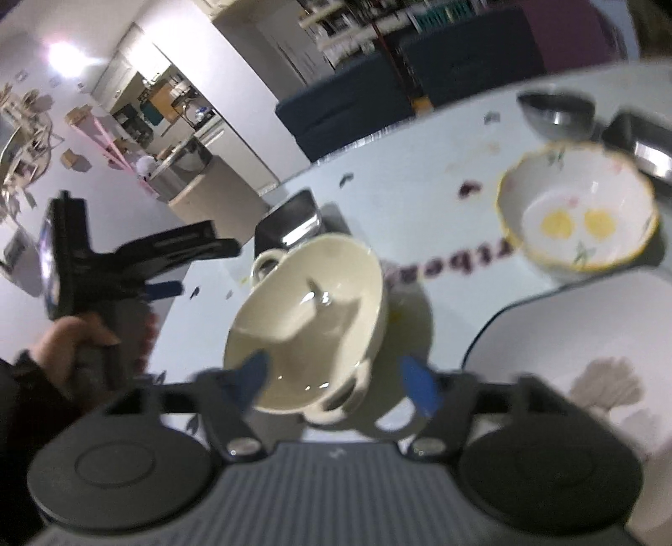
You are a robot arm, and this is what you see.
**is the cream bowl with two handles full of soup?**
no, the cream bowl is empty.

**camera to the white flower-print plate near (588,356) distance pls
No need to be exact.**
roughly 0.17 m

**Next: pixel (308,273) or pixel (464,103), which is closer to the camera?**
pixel (308,273)

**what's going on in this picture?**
a gripper with blue tips is over a pale table set with bowls and dishes, while a hand on the left holds another black device and there are chairs and a room behind.

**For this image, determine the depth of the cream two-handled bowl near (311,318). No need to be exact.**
roughly 0.32 m

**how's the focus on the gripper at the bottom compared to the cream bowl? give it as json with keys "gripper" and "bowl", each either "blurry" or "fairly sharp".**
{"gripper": "blurry", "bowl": "fairly sharp"}

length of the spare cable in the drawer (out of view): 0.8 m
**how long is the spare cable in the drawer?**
the spare cable is 0.8 m long.

